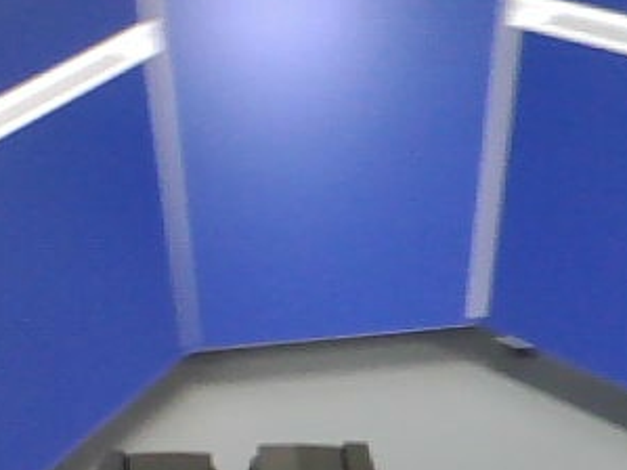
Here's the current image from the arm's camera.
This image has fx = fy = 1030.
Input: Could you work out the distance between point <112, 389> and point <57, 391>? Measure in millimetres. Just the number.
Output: 90
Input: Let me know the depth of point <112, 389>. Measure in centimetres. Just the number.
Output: 116.6
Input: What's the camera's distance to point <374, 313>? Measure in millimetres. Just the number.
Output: 1348
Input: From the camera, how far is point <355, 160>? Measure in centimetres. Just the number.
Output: 119.5
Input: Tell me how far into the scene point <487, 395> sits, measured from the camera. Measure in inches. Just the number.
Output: 55.0
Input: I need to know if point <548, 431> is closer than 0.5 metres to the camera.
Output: no
